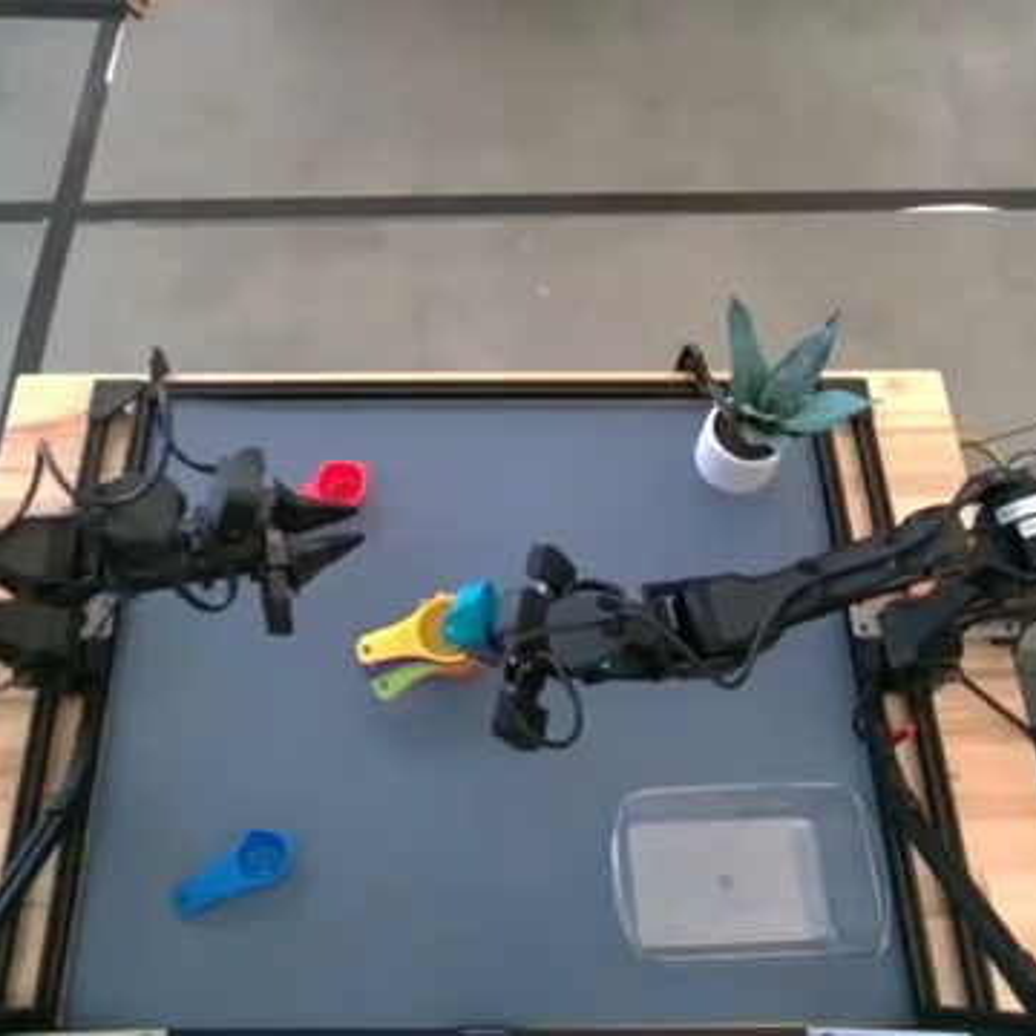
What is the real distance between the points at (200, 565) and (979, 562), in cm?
60.8
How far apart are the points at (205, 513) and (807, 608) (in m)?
0.502
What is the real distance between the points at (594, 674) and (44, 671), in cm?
54.7
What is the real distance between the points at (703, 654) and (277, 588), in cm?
35.0
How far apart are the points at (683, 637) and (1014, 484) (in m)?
0.275
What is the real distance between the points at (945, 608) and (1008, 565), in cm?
18.5
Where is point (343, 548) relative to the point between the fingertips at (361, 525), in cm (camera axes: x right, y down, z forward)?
-1.4, 2.1, -1.8
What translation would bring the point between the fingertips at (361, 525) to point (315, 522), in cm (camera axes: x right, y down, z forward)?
-4.3, -0.3, 0.7
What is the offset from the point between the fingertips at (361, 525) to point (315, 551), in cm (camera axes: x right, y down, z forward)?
-3.6, 2.2, -4.1
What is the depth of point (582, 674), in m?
0.791
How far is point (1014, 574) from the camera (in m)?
0.668
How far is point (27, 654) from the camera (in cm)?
89.2
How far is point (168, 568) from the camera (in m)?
0.776
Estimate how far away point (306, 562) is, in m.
0.817
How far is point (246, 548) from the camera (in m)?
0.780
